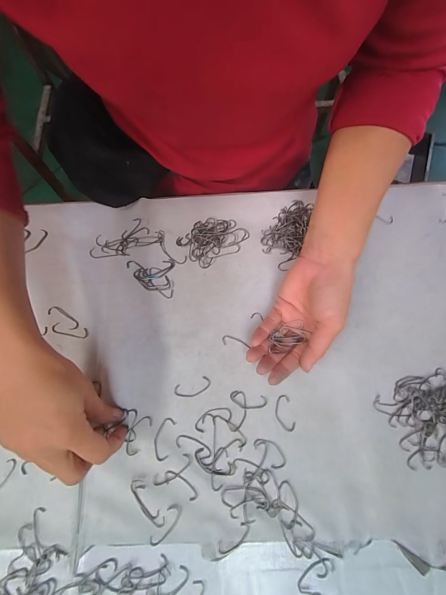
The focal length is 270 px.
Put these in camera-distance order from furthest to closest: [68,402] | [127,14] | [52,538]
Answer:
1. [52,538]
2. [68,402]
3. [127,14]

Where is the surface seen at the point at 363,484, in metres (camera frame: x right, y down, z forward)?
(0.136, 0.180, 0.261)

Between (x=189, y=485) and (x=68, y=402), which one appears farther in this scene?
(x=189, y=485)

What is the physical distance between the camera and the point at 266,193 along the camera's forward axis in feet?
1.174

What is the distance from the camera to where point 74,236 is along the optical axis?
0.352 meters

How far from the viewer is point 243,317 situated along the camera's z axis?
1.023 ft

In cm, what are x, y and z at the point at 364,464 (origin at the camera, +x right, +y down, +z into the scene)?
(13.9, 16.4, 26.6)

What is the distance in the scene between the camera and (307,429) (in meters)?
0.277

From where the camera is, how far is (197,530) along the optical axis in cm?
25.0

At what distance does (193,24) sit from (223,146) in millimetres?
128

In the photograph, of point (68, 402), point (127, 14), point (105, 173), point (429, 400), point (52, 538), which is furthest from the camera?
point (105, 173)

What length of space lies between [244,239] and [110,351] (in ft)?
0.678

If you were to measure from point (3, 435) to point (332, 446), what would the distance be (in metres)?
0.294

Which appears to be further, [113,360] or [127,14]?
[113,360]

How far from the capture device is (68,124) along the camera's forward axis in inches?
11.79

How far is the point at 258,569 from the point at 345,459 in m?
0.124

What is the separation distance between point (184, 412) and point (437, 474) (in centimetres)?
25.4

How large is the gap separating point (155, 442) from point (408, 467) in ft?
0.823

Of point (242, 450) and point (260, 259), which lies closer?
point (242, 450)

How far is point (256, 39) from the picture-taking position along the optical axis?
162 millimetres

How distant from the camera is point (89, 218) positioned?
0.356 m

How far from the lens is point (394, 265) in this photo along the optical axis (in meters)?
0.329

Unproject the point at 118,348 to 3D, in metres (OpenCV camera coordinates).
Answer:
(-0.116, 0.057, 0.302)
